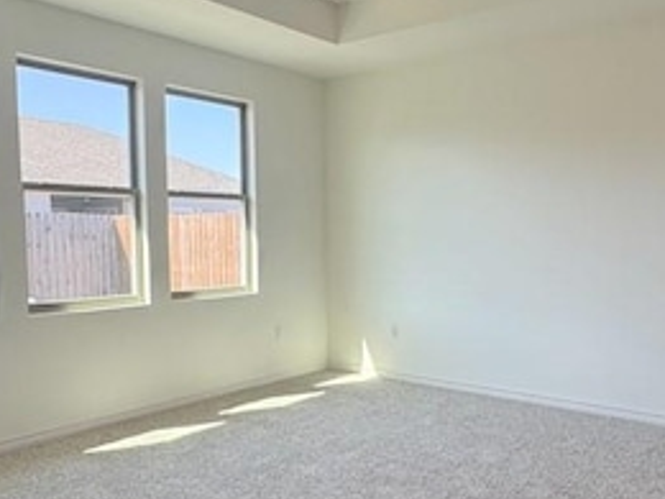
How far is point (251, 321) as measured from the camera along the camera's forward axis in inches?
227

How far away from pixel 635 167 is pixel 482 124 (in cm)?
121

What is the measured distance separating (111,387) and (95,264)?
85 centimetres

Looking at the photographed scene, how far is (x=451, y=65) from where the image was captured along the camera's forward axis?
556cm

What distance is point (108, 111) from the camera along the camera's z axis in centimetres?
485

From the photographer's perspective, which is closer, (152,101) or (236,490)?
(236,490)

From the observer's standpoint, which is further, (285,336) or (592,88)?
(285,336)

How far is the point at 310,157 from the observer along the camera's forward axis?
626 cm

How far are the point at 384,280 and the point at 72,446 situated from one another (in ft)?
9.44

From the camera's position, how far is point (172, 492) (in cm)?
345

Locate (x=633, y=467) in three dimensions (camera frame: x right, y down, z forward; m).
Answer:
(1.66, 1.20, 3.73)

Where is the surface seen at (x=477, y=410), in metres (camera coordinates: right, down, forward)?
(1.05, 1.18, 4.95)

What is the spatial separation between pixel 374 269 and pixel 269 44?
206cm

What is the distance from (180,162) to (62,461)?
7.62ft

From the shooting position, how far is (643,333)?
15.2 feet

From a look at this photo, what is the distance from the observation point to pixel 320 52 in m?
5.44

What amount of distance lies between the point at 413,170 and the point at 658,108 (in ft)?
6.35

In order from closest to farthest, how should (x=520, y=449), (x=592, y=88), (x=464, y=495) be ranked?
(x=464, y=495), (x=520, y=449), (x=592, y=88)

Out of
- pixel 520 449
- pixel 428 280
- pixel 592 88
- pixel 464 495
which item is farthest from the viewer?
pixel 428 280

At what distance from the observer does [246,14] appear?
4.58 metres

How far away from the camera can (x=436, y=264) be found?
18.7ft

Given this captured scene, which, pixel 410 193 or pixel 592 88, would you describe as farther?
pixel 410 193

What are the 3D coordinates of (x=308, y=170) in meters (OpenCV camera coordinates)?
(-0.21, -0.68, 6.24)
